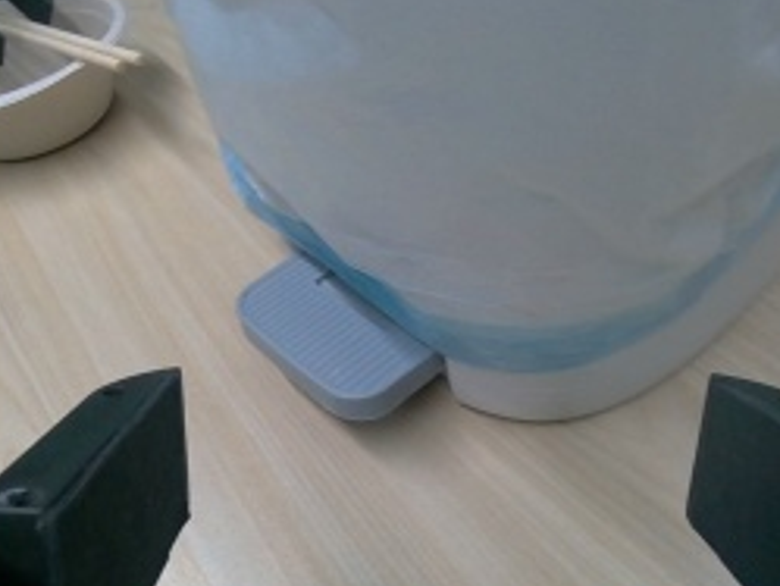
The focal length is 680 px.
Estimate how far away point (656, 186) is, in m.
0.129
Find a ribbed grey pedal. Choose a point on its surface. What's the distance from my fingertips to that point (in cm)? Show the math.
Where the fingertips would meet: pixel (424, 409), depth ≈ 11.2 cm
Ribbed grey pedal: pixel (355, 365), depth ≈ 19.6 cm
Forward = object depth - fingertip depth = 19.6 - 11.2 = 8.4 cm
Right of the fingertips ≈ -1.3 cm
Down from the fingertips ≈ -0.7 cm
Distance = sqrt(forward^2 + right^2 + down^2) = sqrt(8.4^2 + (-1.3)^2 + (-0.7)^2) = 8.5 cm
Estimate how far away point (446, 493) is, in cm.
19.7
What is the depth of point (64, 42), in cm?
32.0
